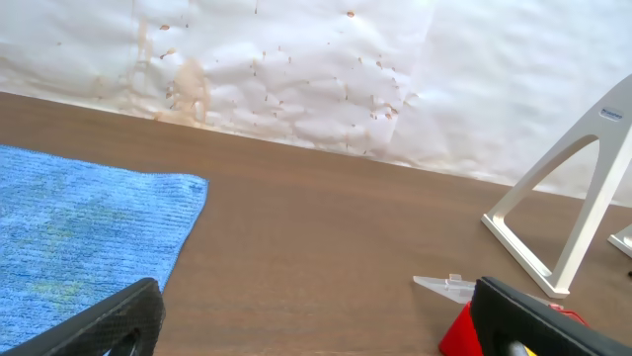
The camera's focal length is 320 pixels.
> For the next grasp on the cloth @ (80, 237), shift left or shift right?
Left, as far as I can tell.
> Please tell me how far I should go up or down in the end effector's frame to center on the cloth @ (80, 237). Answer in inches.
You'd move 4.4 inches down.
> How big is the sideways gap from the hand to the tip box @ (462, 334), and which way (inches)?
I'd say 5.0 inches to the right.
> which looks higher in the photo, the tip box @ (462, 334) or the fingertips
The fingertips are higher in the photo.
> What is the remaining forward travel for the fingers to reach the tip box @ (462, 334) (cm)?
Still 12.9 centimetres.
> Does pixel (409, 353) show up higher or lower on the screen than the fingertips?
Pixel (409, 353) is lower in the frame.
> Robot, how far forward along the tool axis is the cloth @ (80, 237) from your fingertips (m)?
It's 0.162 metres.
